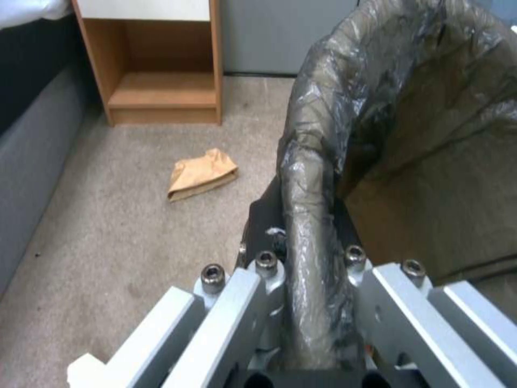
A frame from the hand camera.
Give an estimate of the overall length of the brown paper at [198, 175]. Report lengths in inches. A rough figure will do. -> About 7 inches.
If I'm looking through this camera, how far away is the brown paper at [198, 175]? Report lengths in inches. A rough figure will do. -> About 28 inches.
